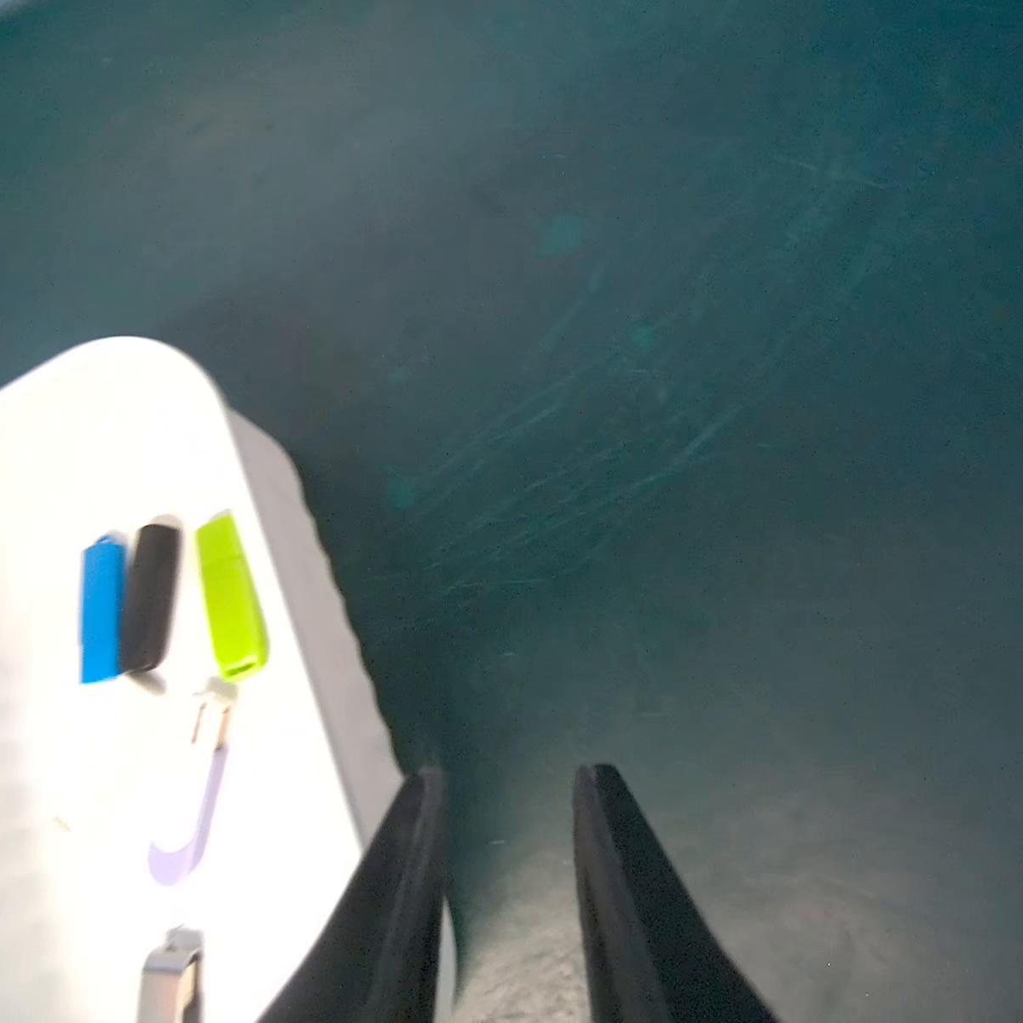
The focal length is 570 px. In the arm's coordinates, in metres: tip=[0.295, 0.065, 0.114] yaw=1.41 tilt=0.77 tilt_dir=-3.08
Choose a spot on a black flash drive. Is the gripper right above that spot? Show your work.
Black flash drive: at (153, 573)
Going straight down, the gripper lands at: (562, 744)
Offset right in the image ≈ -0.164 m
Offset up in the image ≈ 0.056 m
Image right, in the arm's axes = (cos(yaw), sin(yaw)) = (cos(1.41), sin(1.41)) = (0.160, 0.987)
Image up, in the arm's axes = (-sin(yaw), cos(yaw)) = (-0.987, 0.160)
Move = offset right × image right + offset up × image up = -0.164 × (0.160, 0.987) + 0.056 × (-0.987, 0.160) = (-0.082, -0.153) m
Target = tip + move = (0.295, 0.065) + (-0.082, -0.153) = (0.213, -0.088) m
Length of the move = √((-0.082)² + (-0.153)²) = 0.174 m
Lined up (within 0.02 m)? 0.174 ≥ 0.02, so no
